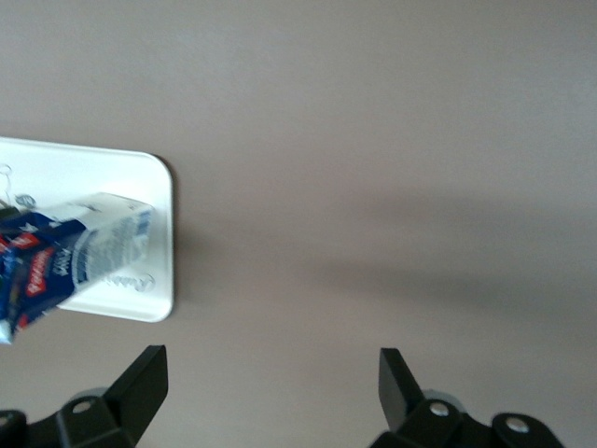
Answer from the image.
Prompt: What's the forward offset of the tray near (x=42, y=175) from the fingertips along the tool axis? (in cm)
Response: Approx. 29.8 centimetres

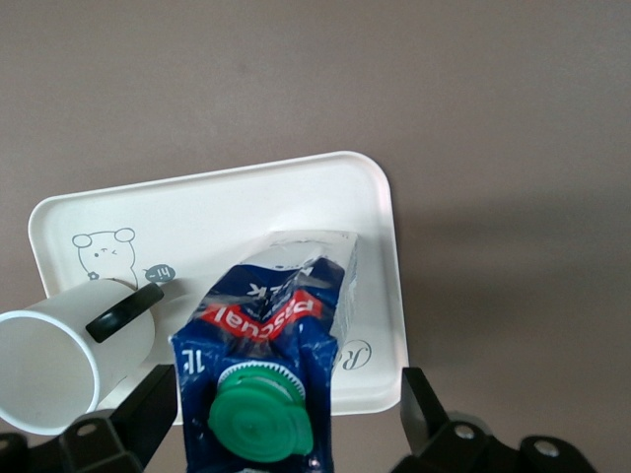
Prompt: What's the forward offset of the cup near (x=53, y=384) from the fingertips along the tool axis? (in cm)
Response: Approx. 13.2 centimetres

